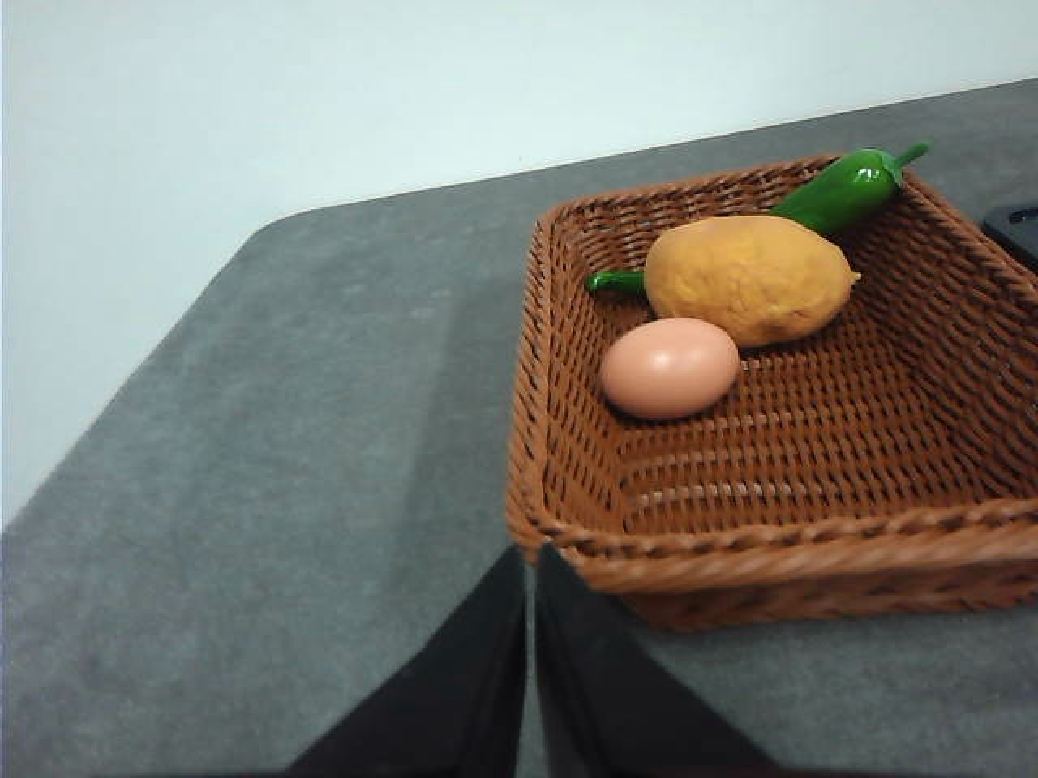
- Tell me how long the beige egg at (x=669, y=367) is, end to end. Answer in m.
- 0.059 m.
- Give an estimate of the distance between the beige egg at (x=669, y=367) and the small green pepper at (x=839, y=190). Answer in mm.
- 144 mm.
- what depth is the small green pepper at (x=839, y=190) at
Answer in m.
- 0.364 m.
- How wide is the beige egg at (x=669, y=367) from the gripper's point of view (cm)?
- 4.1 cm.
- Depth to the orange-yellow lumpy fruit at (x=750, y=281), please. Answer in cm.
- 32.3 cm.
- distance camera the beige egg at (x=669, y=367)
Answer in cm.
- 30.2 cm.
